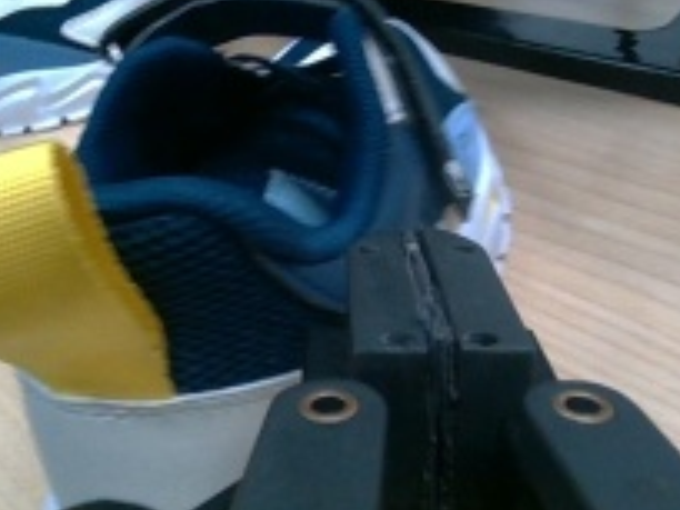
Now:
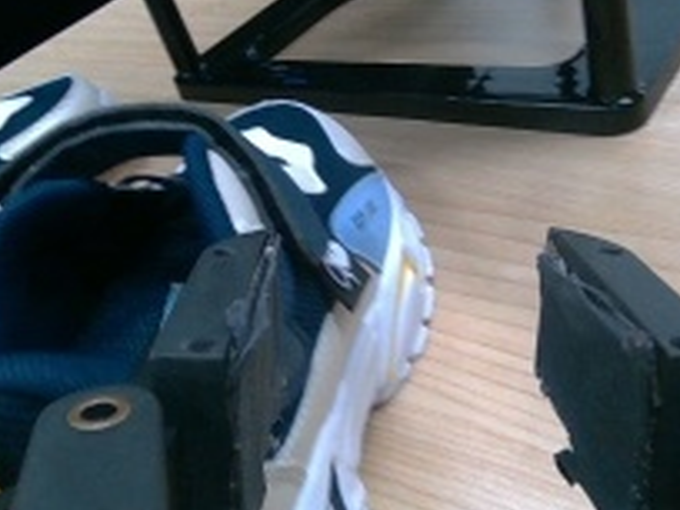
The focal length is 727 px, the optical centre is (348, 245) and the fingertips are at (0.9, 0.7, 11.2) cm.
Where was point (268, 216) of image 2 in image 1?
[411, 106]
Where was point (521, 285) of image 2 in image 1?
[600, 236]
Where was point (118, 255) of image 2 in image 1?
[217, 127]
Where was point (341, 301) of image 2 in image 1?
[455, 208]
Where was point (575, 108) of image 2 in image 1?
[666, 74]
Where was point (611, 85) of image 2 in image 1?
out of view
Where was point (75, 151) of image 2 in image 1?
[204, 12]
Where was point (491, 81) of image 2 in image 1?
[579, 37]
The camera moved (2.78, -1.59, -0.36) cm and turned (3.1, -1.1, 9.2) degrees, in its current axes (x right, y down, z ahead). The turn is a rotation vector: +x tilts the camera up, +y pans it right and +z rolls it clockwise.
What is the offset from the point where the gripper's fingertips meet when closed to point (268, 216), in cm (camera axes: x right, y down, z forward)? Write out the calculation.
Same point in image 1: (411, 106)
Lens distortion: small
Without the rotation = (411, 106) rotated by (-3.1, 1.1, -9.2) degrees = (405, 137)
Parallax in x = 405 − 268 = 137 px
Pixels from centre = 405 − 348 = 57 px
Depth = (focal length × move right − pixels from centre × move ahead) / parallax = (727 × 2.78 − 57 × (-0.36)) / 137 = (2021.06 − (-20.52)) / 137 = 2041.58 / 137 = 14.9 cm
Right of the camera = (x − centre x) × depth / focal length = (268 − 348) × 14.9 / 727 = -1.6 cm
Down from the camera = (y − centre y) × depth / focal length = (216 − 245) × 14.9 / 727 = -0.6 cm
From the fingertips = (right, down, depth) − fingertips = (-1.6, -0.6, 14.9) − (0.9, 0.7, 11.2) = (-2.5, -1.3, 3.7) cm
Between the fingers? no
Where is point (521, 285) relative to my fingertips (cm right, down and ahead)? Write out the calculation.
Same point in image 1: (600, 236)
Lens distortion: small
Without the rotation = (600, 236) rotated by (-3.1, 1.1, -9.2) degrees = (614, 234)
Parallax in x = 614 − 521 = 93 px
Pixels from centre = 614 − 348 = 266 px
Depth = (focal length × move right − pixels from centre × move ahead) / parallax = (727 × 2.78 − 266 × (-0.36)) / 93 = (2021.06 − (-95.76)) / 93 = 2116.82 / 93 = 22.8 cm
Right of the camera = (x − centre x) × depth / focal length = (521 − 348) × 22.8 / 727 = 5.4 cm
Down from the camera = (y − centre y) × depth / focal length = (285 − 245) × 22.8 / 727 = 1.3 cm
From the fingertips = (right, down, depth) − fingertips = (5.4, 1.3, 22.8) − (0.9, 0.7, 11.2) = (4.5, 0.6, 11.6) cm
Between the fingers? no
